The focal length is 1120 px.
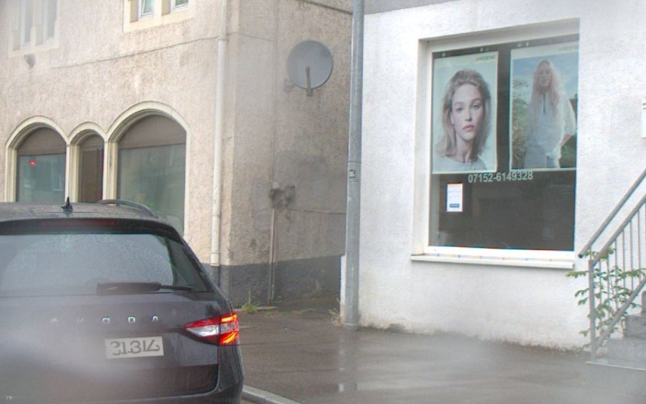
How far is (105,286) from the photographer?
5121 millimetres

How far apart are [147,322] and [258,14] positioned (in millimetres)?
10961

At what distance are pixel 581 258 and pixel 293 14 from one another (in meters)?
6.64

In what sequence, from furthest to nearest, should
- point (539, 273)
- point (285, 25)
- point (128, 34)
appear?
point (128, 34) → point (285, 25) → point (539, 273)

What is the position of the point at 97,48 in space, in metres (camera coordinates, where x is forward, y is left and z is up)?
(18.28, 3.74, 2.42)

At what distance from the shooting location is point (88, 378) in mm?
5019

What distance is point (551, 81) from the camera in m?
11.9

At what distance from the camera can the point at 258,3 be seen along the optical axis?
15.7 metres

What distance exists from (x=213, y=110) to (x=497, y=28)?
507 centimetres

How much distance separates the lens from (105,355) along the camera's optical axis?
16.6 ft

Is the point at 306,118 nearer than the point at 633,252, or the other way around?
the point at 633,252

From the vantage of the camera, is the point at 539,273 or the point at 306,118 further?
the point at 306,118

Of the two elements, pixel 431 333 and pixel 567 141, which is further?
pixel 431 333

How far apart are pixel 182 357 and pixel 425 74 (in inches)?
324

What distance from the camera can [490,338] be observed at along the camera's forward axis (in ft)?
39.9

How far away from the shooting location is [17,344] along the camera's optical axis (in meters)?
4.99

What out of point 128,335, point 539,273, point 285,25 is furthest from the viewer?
point 285,25

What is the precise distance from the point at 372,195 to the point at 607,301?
10.8 ft

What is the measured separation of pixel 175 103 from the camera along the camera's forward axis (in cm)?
1658

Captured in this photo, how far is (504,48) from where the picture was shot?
12.5m

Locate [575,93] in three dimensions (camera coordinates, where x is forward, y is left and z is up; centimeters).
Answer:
(1175, -261, 108)

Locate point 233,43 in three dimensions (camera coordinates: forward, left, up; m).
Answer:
(15.53, 1.25, 2.11)

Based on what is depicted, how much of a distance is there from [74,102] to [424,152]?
319 inches
